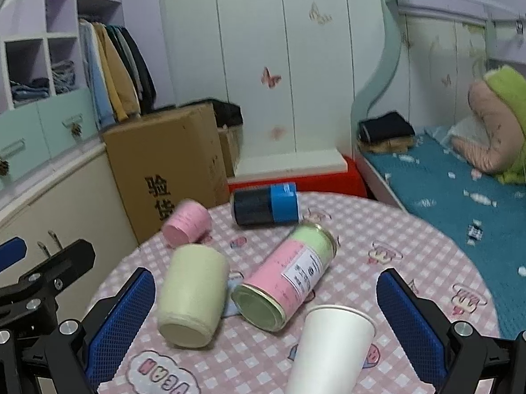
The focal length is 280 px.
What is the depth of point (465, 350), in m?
0.053
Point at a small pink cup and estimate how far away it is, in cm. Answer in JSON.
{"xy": [191, 220], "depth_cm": 43.8}
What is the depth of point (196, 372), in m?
0.239
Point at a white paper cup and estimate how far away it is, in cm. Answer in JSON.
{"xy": [337, 337], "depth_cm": 19.9}
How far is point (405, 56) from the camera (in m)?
1.442
